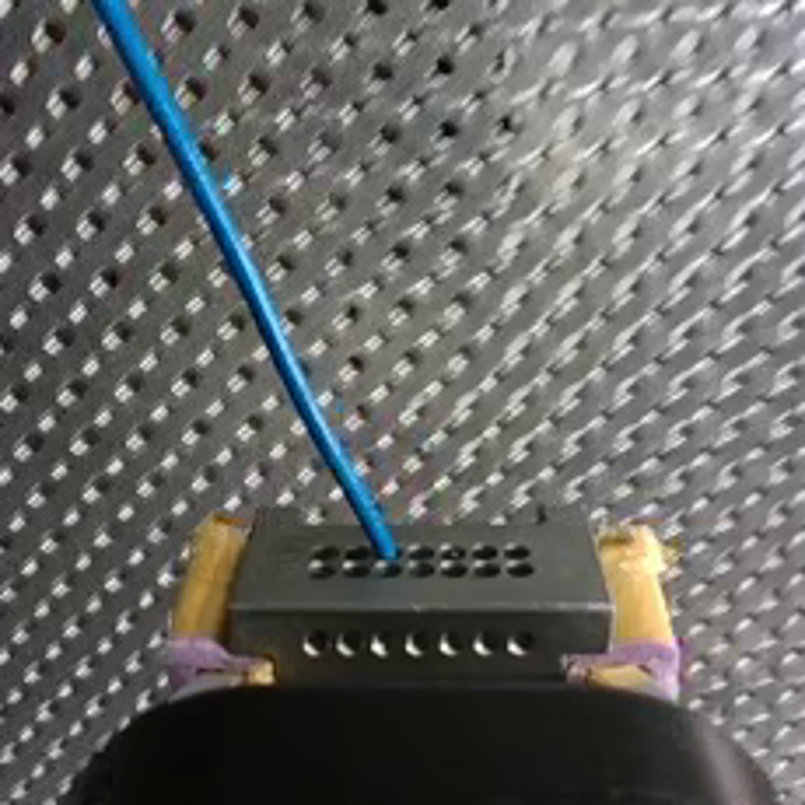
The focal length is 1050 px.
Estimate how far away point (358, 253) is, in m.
0.360
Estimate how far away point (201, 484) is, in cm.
39.5
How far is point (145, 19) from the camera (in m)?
0.326
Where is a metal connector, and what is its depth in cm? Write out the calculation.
Location: (418, 593)
Opposite edges: (229, 596), (607, 596)
Span in pixels = 607 - 229 = 378 px
Actual span ~ 4.1 cm
Depth = focal length * actual span / span in pixels = 1050 * 4.1 / 378 = 11.4 cm
